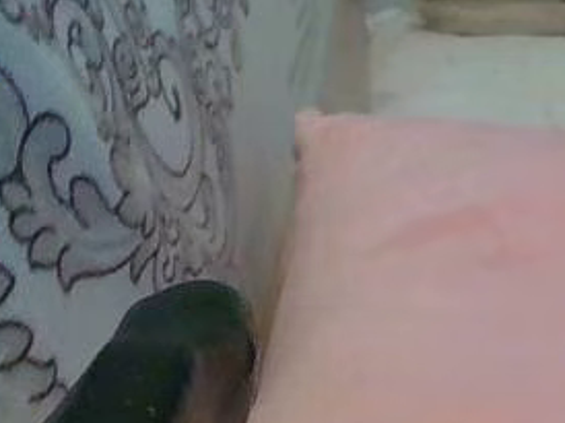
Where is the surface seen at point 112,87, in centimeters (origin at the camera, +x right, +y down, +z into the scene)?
(-4.3, -3.1, 22.2)

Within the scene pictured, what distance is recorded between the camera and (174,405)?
0.072 m

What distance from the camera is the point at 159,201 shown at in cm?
24.2

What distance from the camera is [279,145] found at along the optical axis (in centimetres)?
48.3

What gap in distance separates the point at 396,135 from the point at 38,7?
238mm

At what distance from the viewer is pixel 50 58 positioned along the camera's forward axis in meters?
0.188

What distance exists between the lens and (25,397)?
0.503 ft

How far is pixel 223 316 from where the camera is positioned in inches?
3.65

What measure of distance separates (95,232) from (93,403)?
0.401 ft

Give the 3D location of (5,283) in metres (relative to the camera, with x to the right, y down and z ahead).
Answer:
(-0.049, 0.013, 0.154)

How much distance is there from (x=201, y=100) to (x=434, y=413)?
6.73 inches

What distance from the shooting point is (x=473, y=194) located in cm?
30.5

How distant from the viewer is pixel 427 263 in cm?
27.6

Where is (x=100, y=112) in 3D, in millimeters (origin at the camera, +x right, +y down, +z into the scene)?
(-43, -23, 208)

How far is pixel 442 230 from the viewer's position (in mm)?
290
